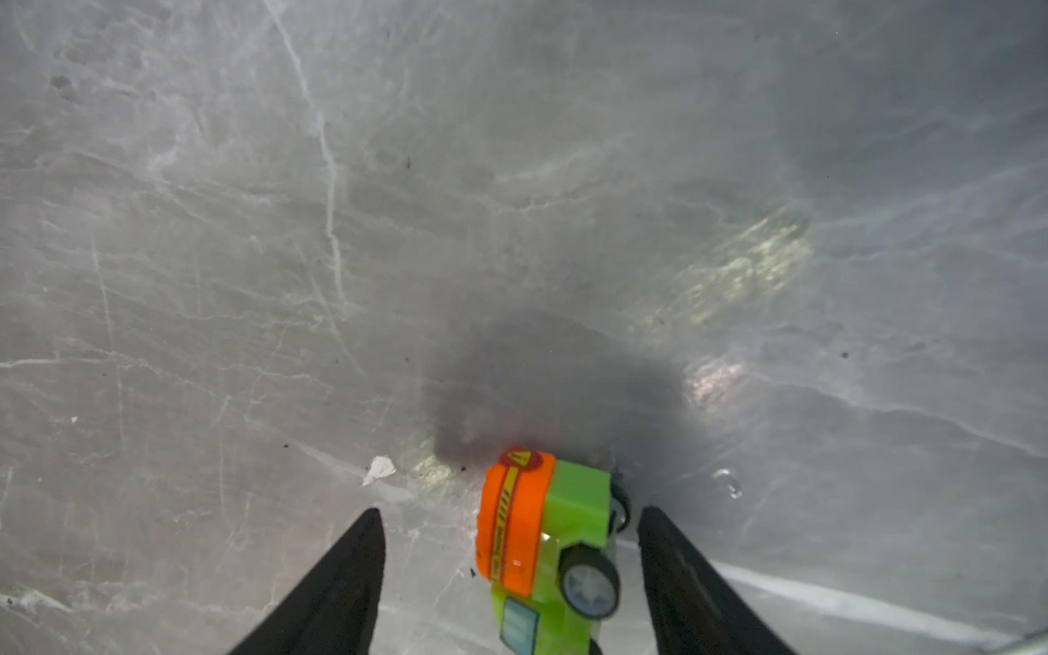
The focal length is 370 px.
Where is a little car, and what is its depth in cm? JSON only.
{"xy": [554, 508], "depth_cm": 8.5}
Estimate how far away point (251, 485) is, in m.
0.130
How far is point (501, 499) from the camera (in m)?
0.087
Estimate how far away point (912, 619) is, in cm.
9.6
